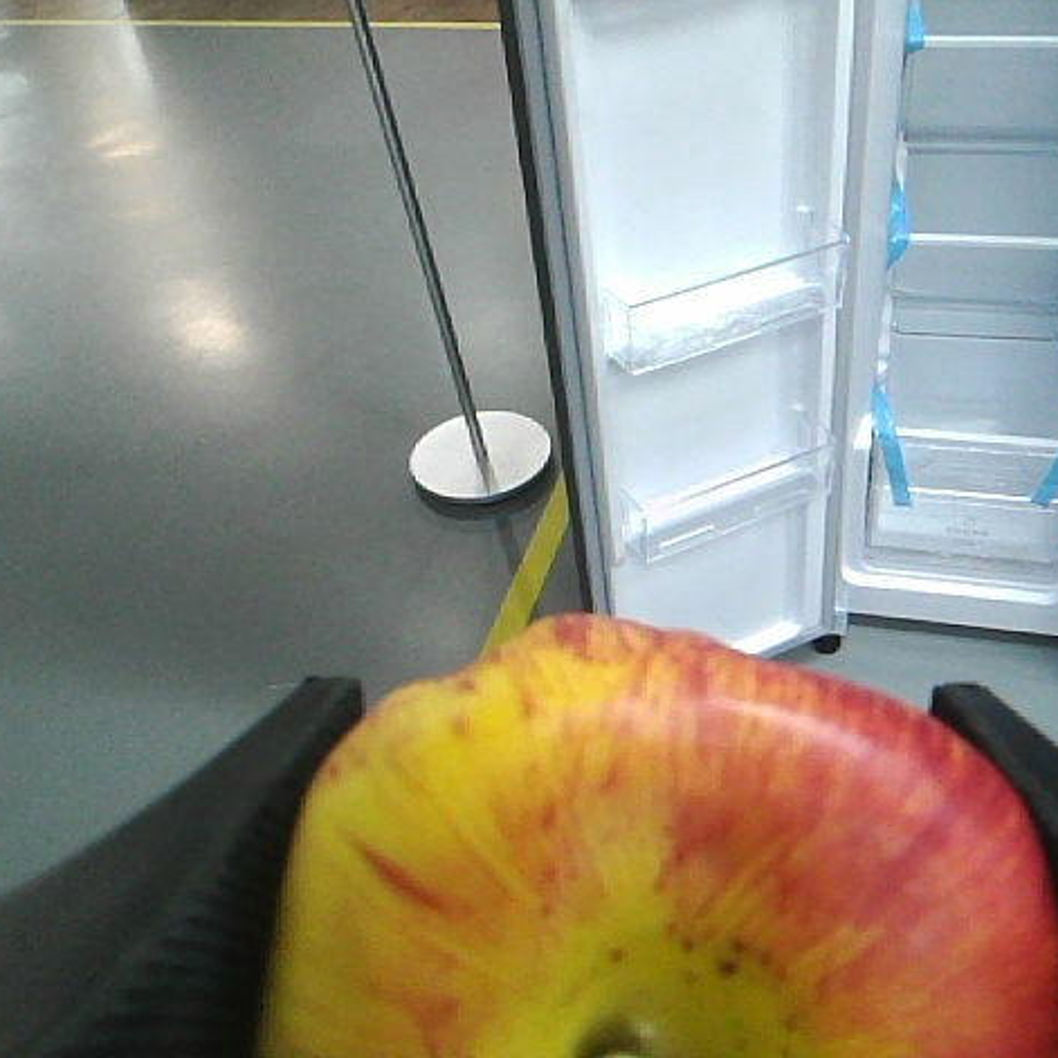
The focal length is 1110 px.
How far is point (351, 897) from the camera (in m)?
0.083
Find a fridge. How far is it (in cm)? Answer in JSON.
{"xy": [861, 225], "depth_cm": 125.2}
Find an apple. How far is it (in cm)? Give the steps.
Pixel: (616, 838)
Edge pixels: (297, 836), (1036, 836)
Size in pixels = 1036 - 297 = 739 px
Physical size: about 5.8 cm
Distance from the camera = focal length * physical size / size in pixels = 1110 * 5.8 / 739 = 8.7 cm
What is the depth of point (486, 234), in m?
2.957
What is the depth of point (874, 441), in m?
1.566
